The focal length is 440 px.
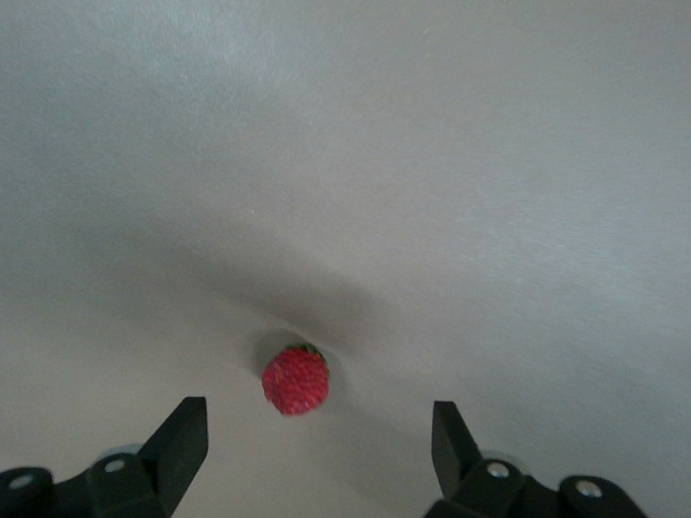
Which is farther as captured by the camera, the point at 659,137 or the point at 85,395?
the point at 85,395

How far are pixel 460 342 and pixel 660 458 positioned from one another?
122 millimetres

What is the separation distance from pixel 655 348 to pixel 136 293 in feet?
0.838

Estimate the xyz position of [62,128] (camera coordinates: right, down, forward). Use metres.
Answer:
(-0.130, -0.060, 0.199)

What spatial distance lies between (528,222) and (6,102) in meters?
0.245

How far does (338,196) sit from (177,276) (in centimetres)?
8.7

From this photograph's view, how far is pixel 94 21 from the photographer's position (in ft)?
0.625

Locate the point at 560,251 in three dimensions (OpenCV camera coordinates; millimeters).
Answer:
(100, -4, 201)

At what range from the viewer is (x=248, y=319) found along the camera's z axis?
213 mm

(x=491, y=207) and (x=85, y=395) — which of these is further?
(x=85, y=395)

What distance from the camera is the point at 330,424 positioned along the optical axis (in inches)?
8.72

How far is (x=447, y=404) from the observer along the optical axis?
0.145 m

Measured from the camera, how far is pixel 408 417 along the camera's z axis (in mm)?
219

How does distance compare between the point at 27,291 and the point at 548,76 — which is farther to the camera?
the point at 27,291

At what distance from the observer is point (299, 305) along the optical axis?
0.691ft

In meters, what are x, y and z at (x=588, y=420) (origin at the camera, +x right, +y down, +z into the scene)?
(0.123, 0.082, 0.216)

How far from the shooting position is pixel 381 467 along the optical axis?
0.736 feet

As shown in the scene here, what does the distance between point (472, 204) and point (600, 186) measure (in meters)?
0.058

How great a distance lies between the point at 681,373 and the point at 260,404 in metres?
0.210

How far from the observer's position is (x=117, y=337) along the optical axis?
0.711 feet

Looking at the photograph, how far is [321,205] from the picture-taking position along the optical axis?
201 mm
